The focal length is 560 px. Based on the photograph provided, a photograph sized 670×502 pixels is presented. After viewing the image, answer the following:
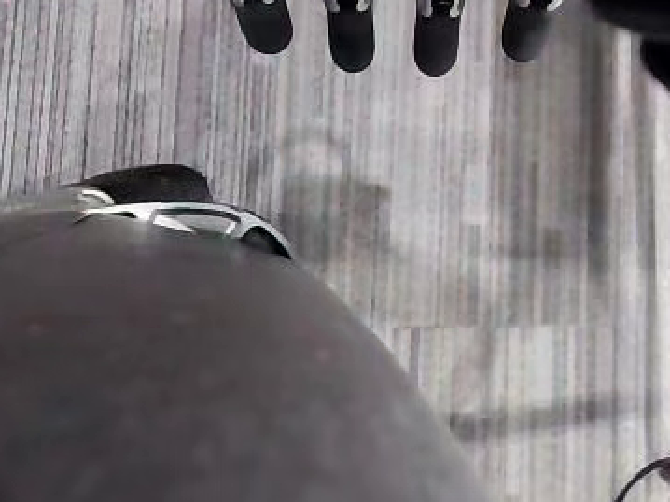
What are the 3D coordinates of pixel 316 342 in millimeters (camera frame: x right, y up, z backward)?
(-3, -17, -108)

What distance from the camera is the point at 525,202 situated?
25.51 inches

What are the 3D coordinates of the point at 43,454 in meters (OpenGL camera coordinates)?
(-0.037, -0.026, -0.082)

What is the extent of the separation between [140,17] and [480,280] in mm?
445

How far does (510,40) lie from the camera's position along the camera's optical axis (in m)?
0.15

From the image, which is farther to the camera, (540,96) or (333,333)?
(540,96)

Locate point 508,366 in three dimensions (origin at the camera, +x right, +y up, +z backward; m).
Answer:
(0.205, -0.136, -0.662)

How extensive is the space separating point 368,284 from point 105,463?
543 millimetres

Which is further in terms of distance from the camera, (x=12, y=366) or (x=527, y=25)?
(x=527, y=25)

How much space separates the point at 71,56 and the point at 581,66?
0.55m

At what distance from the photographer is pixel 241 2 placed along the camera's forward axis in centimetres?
13.5

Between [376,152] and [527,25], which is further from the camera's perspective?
[376,152]

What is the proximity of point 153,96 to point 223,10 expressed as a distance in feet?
0.36

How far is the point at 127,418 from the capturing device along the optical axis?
0.09 m

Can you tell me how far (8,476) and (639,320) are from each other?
0.75m

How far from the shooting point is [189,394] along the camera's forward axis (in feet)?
0.30

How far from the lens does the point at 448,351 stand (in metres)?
0.65

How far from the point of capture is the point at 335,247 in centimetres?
60.8

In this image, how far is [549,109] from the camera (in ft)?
2.11

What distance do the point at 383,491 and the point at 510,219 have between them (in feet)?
1.99

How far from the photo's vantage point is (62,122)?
55.1cm

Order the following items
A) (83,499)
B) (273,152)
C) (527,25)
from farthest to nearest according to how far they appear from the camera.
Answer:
(273,152)
(527,25)
(83,499)

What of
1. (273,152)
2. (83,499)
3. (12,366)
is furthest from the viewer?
(273,152)
